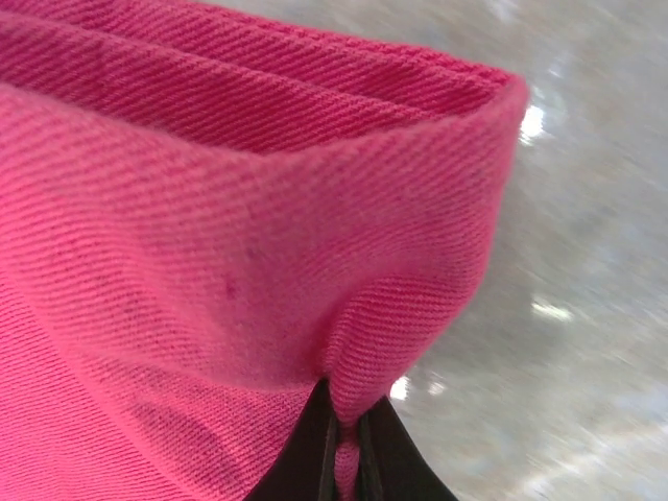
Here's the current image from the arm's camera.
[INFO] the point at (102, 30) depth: 7.6 centimeters
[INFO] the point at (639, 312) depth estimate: 8.1 centimeters
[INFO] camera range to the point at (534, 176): 7.6 centimeters
